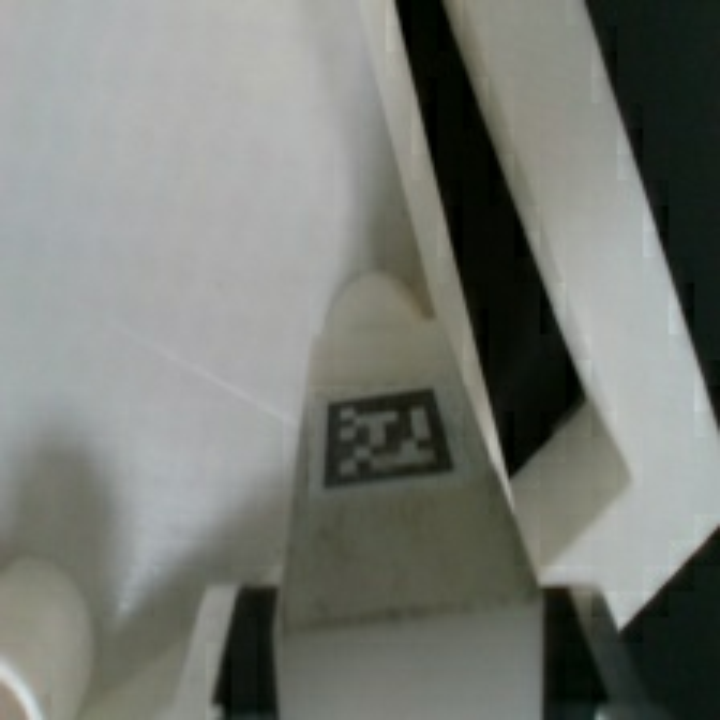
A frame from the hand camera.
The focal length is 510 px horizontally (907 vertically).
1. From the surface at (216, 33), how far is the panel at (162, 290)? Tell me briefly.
About 4.0 cm, straight-line.
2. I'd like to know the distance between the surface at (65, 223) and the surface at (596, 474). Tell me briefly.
About 14.3 cm, straight-line.
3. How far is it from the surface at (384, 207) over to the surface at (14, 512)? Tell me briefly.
About 11.6 cm.
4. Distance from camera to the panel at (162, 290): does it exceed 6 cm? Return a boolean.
true
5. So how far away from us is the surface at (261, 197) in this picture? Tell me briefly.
Somewhere near 13.0 cm.
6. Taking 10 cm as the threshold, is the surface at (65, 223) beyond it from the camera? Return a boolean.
true
